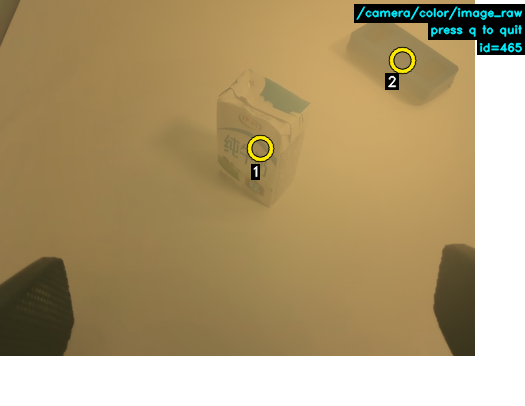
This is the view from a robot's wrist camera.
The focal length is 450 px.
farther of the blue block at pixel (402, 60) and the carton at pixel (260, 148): the blue block
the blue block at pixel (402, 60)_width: 61 mm
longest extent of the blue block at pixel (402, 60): 117 mm
